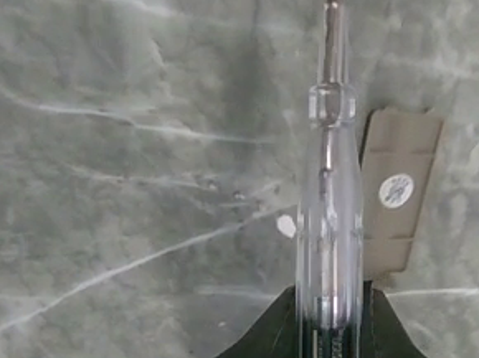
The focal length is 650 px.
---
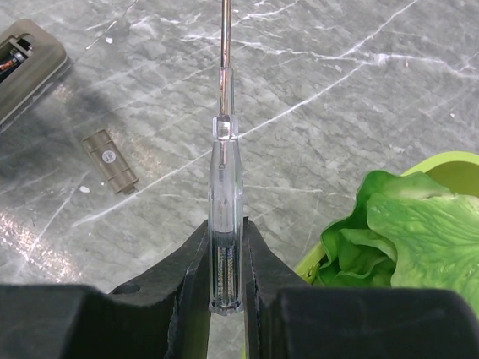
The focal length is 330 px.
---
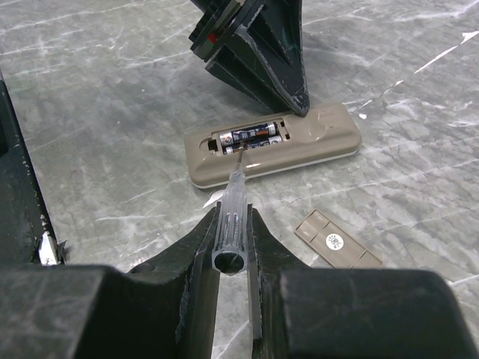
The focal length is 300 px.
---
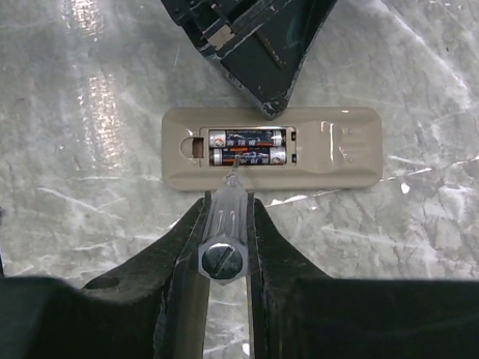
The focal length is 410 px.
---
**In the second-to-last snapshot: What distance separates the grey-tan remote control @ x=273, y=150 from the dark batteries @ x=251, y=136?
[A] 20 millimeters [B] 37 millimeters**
[A]

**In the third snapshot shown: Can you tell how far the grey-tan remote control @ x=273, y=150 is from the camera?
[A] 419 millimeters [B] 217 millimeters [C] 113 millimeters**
[B]

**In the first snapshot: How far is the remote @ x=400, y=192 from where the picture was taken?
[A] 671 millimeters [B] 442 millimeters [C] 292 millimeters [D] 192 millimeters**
[D]

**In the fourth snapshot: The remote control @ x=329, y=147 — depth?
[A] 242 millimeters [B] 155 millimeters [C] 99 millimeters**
[A]

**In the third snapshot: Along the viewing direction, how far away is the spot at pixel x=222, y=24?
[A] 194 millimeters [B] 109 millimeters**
[A]

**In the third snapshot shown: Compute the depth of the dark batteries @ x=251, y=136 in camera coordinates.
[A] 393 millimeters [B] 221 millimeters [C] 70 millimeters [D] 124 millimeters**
[B]

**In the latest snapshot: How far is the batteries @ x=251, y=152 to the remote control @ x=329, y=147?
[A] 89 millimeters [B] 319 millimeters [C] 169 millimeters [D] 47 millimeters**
[D]

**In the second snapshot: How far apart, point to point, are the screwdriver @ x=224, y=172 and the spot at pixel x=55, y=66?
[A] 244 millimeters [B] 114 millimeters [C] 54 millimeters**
[A]

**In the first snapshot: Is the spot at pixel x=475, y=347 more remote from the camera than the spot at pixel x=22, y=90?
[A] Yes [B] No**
[A]

